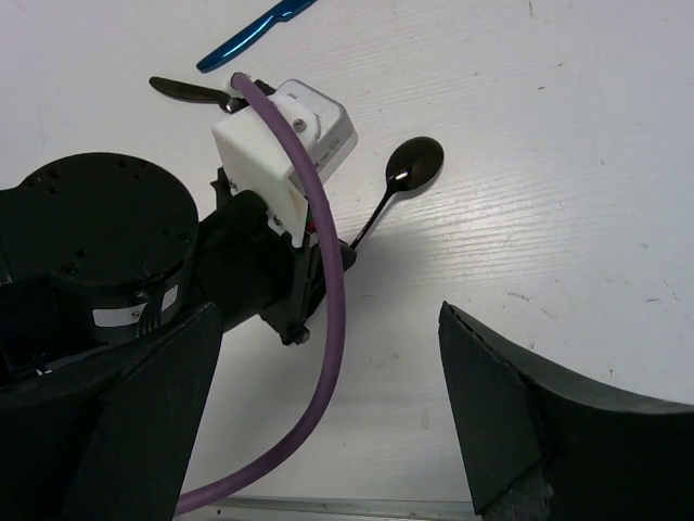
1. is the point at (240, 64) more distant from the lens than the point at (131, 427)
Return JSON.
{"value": true}
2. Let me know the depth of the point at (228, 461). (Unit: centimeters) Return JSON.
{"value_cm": 36.5}
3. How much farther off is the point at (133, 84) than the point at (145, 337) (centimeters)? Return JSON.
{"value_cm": 35.3}
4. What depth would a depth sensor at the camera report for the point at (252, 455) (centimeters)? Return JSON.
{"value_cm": 35.9}
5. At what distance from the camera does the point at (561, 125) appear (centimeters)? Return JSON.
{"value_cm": 31.4}
